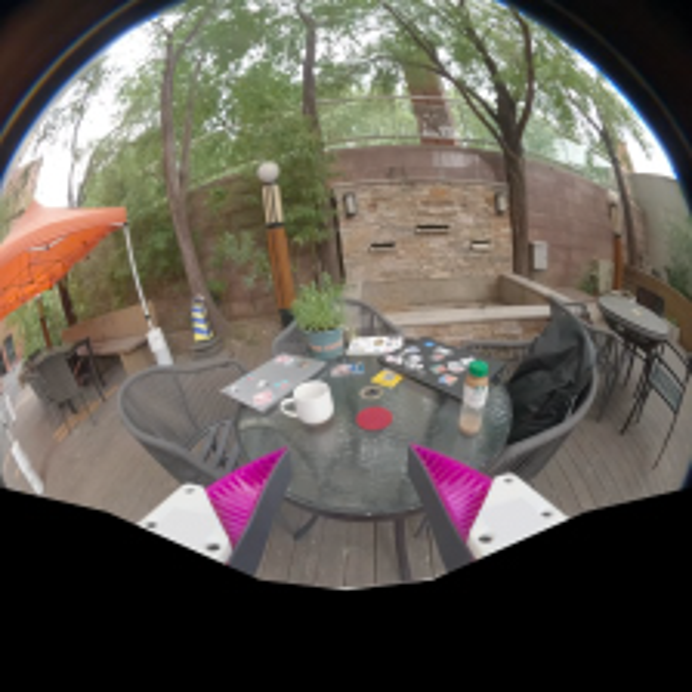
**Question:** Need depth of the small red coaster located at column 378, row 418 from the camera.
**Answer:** 649 mm

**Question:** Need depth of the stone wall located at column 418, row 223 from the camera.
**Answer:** 3327 mm

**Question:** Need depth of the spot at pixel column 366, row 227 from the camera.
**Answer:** 3380 mm

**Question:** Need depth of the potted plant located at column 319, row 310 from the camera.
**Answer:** 936 mm

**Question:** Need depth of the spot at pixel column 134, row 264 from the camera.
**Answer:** 2395 mm

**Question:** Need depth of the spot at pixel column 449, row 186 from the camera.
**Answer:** 3079 mm

